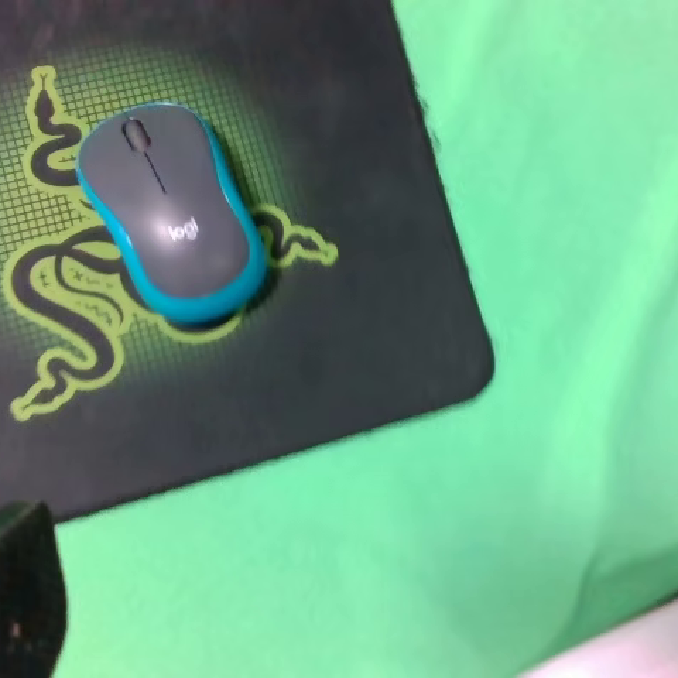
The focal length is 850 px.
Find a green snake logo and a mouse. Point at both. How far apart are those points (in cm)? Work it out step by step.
Green snake logo: at (68, 283), depth ≈ 35.3 cm
Mouse: at (153, 170), depth ≈ 33.0 cm
Offset across the image ≈ 5.8 cm
Depth offset = 35.3 - 33.0 = 2.3 cm
Straight-line distance = sqrt(offset across the image^2 + depth offset^2) = sqrt(5.8^2 + 2.3^2) = 6.2 cm
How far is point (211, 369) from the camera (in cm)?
35.6
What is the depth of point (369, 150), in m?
0.375
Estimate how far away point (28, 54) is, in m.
0.360
